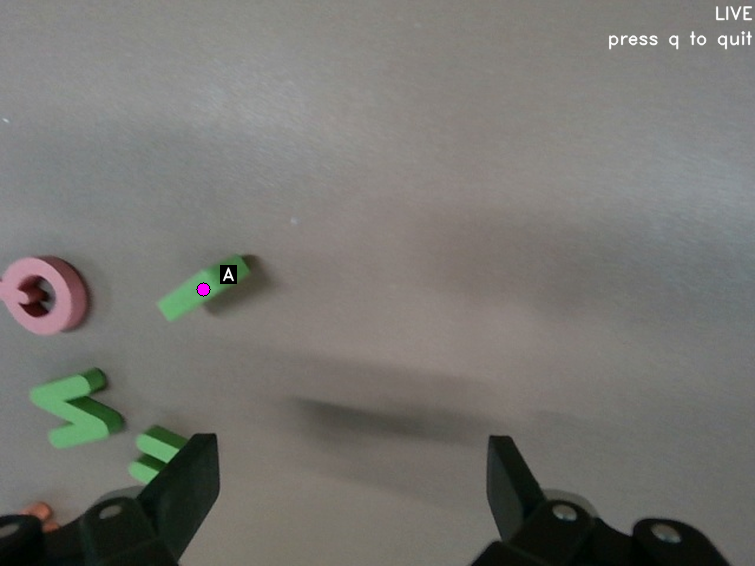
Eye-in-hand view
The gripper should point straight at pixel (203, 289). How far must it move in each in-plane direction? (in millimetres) Left: 53 mm and up: 62 mm
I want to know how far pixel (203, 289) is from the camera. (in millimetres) Approximately 163 mm
